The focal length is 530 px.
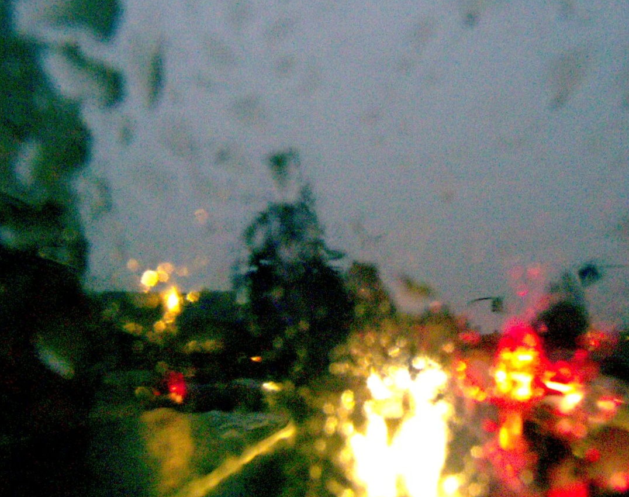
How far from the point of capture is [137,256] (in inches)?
710

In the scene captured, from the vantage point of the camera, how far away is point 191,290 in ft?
200

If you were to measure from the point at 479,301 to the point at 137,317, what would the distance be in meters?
35.7

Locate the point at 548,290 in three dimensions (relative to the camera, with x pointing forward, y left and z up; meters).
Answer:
(35.88, -15.99, -2.77)

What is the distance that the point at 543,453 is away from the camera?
8040 millimetres

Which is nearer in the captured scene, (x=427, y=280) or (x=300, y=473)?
(x=300, y=473)

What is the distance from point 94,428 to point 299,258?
22461 millimetres

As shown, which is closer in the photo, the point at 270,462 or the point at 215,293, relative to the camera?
the point at 270,462

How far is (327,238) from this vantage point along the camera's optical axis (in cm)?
3506

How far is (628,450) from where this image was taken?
5.00 m

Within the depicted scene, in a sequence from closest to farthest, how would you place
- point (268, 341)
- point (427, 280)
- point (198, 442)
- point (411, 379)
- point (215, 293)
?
point (198, 442)
point (411, 379)
point (268, 341)
point (427, 280)
point (215, 293)

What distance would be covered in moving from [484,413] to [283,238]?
20853 mm

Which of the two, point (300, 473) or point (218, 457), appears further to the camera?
point (218, 457)

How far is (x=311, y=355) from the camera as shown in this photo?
30804mm

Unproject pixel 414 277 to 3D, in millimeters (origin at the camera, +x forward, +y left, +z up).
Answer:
(41859, -7798, -2248)

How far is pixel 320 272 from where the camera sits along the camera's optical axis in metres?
34.5

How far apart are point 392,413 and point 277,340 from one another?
1683 centimetres

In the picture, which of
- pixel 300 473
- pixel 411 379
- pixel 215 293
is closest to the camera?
pixel 300 473

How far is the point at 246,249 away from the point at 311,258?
13.3 ft

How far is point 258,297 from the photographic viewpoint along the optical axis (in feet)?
117

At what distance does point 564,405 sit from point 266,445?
5074 millimetres

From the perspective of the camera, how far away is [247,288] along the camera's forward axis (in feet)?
109

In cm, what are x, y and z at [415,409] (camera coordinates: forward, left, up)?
(1504, -297, -467)
